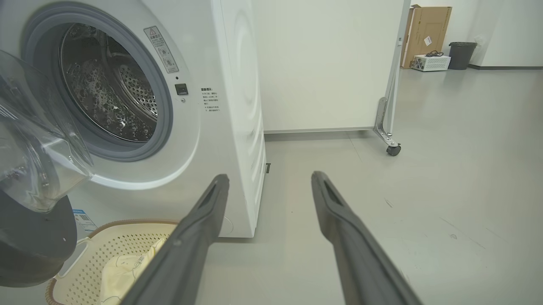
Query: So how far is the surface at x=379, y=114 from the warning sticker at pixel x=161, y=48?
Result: 101.6 cm.
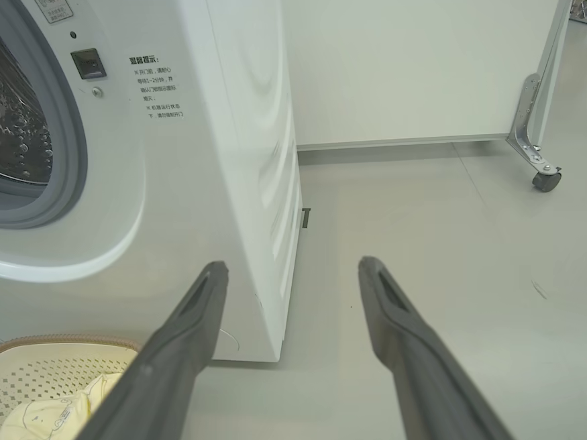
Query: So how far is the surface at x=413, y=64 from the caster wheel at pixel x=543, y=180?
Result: 41.8 cm.
